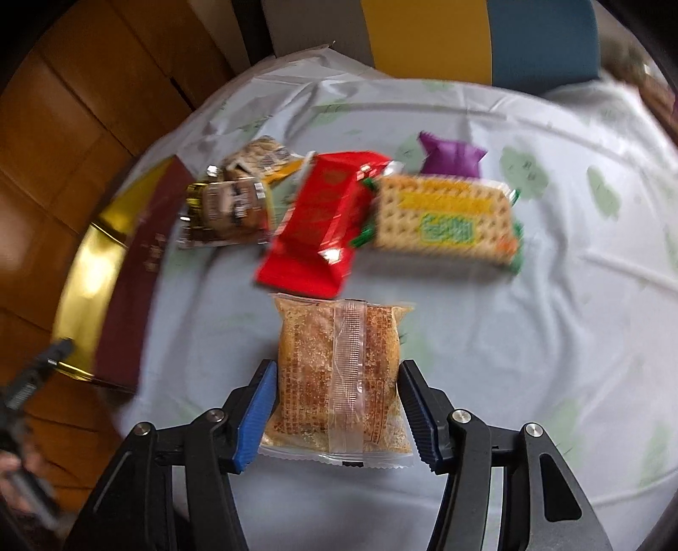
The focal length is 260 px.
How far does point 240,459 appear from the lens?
0.202ft

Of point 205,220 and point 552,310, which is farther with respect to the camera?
point 205,220

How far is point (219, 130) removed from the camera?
32.9 cm

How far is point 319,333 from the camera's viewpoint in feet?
0.387

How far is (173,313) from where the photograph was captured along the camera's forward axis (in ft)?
0.650

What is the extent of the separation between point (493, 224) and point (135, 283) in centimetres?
28.4

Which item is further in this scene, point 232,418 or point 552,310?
point 552,310

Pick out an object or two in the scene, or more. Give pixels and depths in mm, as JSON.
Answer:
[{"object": "cracker packet", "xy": [445, 222], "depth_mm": 136}]

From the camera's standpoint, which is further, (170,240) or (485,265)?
(170,240)

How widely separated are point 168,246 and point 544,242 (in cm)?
33.7

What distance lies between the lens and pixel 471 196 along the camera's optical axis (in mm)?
133

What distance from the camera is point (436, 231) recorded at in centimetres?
13.7

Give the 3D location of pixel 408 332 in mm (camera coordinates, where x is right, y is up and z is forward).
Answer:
(39, -20, 138)

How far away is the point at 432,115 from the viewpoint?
0.682 ft

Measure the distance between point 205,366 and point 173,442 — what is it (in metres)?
0.108

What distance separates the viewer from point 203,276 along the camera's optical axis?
7.95 inches

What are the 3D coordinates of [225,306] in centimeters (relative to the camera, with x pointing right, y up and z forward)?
(-8.0, -0.7, 17.7)

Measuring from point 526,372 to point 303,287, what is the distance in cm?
14.2
